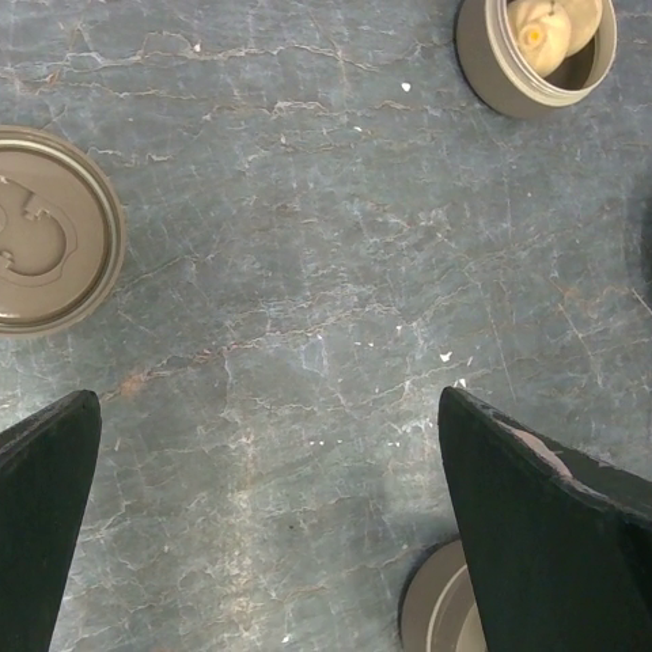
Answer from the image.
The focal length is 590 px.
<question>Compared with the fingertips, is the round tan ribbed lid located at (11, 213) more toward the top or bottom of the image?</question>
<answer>The round tan ribbed lid located at (11, 213) is closer to the top edge than the fingertips.</answer>
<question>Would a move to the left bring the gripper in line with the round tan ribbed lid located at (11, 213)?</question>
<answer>yes</answer>
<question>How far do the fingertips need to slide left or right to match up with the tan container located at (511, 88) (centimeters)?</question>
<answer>Just about 17.7 cm right.</answer>
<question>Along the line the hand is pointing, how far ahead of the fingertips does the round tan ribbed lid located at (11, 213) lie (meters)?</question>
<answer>Something like 0.180 m.</answer>
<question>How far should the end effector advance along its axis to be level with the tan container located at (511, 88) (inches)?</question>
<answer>12.7 in forward.</answer>
